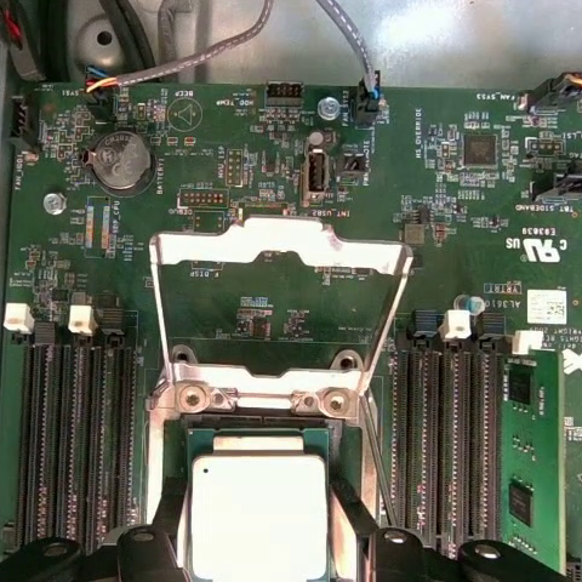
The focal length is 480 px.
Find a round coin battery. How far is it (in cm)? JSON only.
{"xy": [119, 164], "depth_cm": 16.2}
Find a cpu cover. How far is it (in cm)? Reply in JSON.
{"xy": [194, 246], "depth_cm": 16.2}
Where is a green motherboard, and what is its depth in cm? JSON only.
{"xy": [244, 159], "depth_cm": 16.6}
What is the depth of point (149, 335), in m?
0.16
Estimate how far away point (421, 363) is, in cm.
15.7
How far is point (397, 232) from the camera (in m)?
0.16
